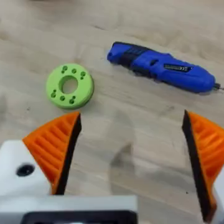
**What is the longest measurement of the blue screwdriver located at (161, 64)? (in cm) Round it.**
22

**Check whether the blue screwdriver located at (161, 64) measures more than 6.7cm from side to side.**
no

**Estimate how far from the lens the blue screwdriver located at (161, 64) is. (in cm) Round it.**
41

